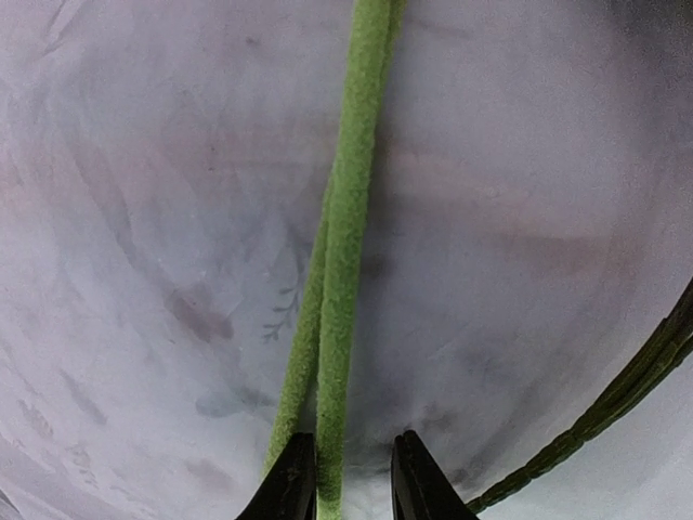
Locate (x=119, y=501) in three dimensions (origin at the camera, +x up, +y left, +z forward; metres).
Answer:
(-0.113, 0.106, 0.122)

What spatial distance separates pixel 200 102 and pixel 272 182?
1.02 inches

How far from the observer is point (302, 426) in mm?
92

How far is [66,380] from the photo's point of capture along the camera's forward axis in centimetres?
10.5

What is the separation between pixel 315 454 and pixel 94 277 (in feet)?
0.264

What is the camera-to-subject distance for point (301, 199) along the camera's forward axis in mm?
77

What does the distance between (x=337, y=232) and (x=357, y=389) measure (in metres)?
0.040

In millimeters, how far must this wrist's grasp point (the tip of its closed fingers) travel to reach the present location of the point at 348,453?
3

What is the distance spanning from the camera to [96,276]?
90 millimetres

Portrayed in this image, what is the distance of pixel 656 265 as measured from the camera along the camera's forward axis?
0.070 meters

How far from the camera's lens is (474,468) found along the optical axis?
0.295ft

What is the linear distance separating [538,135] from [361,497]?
0.111m

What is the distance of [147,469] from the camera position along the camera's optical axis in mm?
110

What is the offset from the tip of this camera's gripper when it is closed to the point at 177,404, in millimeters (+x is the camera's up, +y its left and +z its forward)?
(8, 53, 4)

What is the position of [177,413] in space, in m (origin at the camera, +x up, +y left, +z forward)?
(-0.048, 0.053, 0.099)

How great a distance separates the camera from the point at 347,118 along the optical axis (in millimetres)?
69

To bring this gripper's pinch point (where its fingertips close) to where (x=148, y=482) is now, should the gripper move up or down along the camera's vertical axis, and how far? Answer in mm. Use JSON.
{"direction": "down", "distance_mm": 37}

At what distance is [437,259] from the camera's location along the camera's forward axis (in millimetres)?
76

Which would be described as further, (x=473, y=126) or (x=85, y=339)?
(x=85, y=339)

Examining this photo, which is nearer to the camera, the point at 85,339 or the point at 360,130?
the point at 360,130

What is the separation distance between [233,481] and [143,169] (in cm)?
10.0

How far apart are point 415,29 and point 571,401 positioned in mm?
98

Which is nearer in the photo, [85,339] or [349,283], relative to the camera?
[349,283]

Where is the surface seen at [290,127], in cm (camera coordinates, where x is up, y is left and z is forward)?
(2.7, 1.2, 7.4)

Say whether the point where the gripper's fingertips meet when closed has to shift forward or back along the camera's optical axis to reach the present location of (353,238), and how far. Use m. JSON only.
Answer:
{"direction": "back", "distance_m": 0.018}
